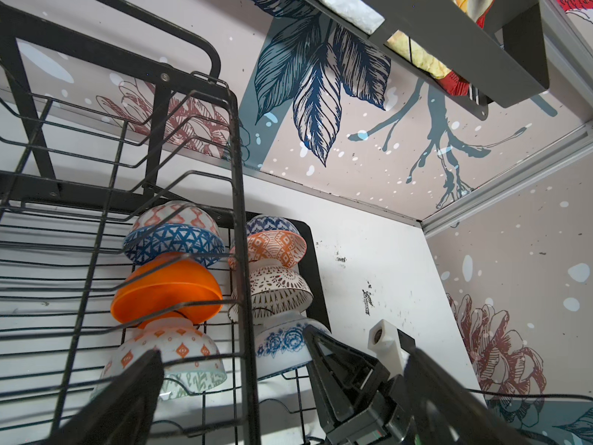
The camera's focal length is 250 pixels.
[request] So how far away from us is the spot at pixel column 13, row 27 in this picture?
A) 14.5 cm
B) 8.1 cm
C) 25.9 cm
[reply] A
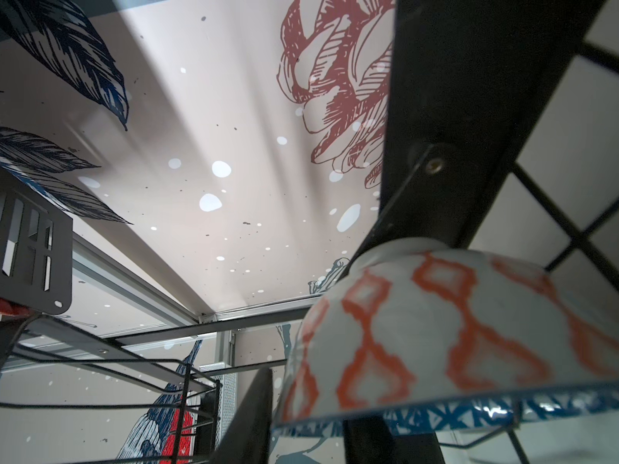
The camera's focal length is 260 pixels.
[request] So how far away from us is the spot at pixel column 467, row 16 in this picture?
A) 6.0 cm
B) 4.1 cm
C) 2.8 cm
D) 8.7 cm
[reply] A
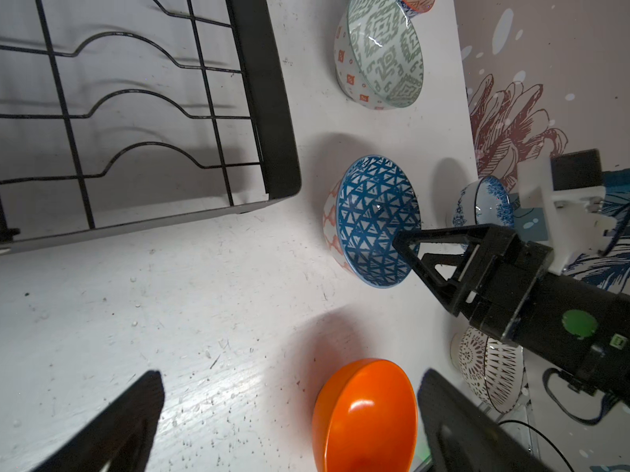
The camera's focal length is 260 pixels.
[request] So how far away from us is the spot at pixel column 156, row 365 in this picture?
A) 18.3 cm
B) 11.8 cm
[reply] A
